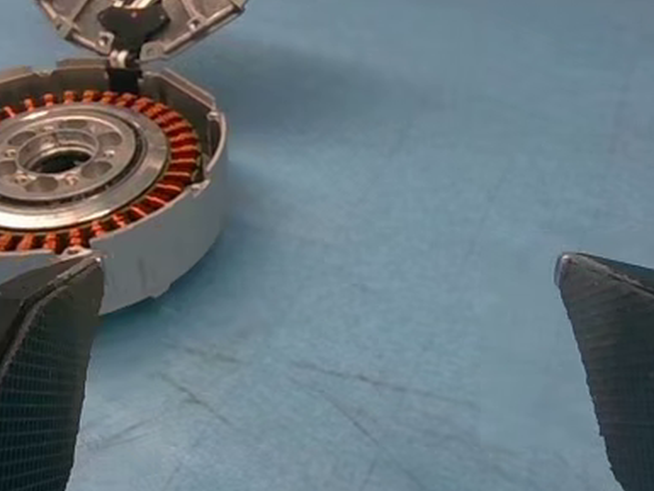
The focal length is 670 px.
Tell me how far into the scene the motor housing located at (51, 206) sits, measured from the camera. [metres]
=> 0.170 metres.
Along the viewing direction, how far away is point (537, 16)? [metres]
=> 0.317 metres.
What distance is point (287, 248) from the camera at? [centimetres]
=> 20.3 centimetres.
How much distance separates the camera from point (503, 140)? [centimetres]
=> 24.7 centimetres.
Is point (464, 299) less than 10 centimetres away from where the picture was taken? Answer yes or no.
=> No.
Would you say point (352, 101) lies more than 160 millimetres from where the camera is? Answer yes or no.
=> Yes.
